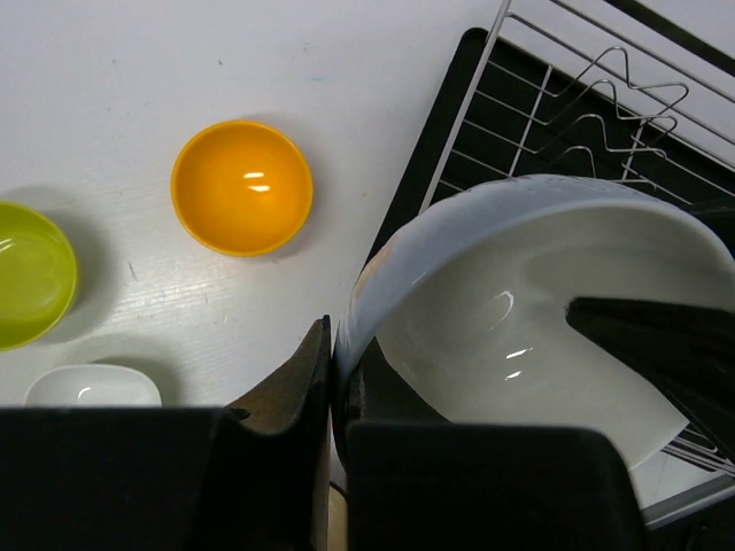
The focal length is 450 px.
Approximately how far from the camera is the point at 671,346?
117 mm

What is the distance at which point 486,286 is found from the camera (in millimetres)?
171

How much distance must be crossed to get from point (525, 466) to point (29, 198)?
1.551 ft

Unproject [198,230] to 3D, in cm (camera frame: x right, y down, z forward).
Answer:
(-13.5, -3.9, 36.0)

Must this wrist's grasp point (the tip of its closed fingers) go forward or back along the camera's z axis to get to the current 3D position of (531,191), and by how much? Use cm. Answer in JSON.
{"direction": "back", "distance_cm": 4.1}

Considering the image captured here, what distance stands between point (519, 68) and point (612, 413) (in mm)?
359

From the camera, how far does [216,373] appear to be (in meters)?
0.406

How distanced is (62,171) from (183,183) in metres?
0.124

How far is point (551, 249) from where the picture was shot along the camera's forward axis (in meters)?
0.157

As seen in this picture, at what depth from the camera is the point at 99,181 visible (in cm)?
39.5

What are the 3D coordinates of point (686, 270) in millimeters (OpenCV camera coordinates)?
(89, -2, 124)

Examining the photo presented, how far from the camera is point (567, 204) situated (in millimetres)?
97

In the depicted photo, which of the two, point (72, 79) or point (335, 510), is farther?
point (72, 79)

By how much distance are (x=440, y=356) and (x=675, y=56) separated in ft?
1.770

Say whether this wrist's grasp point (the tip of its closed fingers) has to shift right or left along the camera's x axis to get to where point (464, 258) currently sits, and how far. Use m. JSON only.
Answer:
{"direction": "right", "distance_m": 0.041}

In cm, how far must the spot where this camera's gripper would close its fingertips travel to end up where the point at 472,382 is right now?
6.3

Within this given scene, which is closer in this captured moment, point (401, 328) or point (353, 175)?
point (401, 328)

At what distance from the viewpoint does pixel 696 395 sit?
0.126 meters

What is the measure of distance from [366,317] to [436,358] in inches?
3.17

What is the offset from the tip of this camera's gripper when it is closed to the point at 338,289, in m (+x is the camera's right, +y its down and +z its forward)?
(-0.020, -0.007, 0.280)

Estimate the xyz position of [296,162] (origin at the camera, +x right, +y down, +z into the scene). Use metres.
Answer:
(-0.058, -0.097, 0.377)

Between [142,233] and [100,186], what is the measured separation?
0.055 m

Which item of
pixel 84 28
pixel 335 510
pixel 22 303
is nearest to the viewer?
pixel 335 510

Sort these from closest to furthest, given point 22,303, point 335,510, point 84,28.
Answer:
point 335,510 < point 22,303 < point 84,28

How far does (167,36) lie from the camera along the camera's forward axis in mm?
412

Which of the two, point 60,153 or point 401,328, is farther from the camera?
point 60,153

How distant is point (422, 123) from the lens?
45.1 centimetres
